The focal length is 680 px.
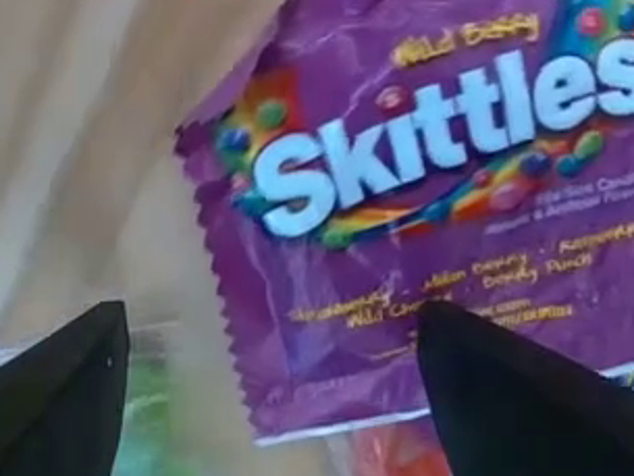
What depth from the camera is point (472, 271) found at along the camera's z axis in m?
0.110

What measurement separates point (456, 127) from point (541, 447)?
0.044m

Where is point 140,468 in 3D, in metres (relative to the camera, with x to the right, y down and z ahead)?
(-0.036, 0.047, 0.134)

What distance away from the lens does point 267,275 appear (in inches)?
4.18

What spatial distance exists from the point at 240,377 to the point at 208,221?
3.0 cm

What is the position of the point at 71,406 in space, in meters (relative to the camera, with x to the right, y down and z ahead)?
(-0.028, 0.019, 0.074)

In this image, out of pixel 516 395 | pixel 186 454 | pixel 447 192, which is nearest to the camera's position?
pixel 516 395

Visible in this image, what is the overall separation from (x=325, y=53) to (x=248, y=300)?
0.041m

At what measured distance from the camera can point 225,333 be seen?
12.0cm

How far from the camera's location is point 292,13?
0.303 feet

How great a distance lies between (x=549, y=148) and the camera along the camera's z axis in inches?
4.03

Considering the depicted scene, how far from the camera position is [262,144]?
0.317 ft

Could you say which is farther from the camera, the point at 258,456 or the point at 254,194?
the point at 258,456

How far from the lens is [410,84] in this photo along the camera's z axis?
0.312 ft

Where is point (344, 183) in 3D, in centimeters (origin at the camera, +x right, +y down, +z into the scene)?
(0.4, -0.8, 10.0)

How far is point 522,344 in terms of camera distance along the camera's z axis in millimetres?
93

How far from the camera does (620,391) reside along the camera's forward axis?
0.080 metres

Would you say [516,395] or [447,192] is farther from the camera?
[447,192]

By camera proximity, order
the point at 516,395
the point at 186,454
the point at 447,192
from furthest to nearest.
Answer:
the point at 186,454 > the point at 447,192 > the point at 516,395

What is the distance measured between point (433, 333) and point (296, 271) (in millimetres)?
22

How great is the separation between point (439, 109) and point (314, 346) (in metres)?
0.043

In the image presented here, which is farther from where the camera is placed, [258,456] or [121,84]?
[258,456]

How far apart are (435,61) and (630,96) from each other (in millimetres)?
29
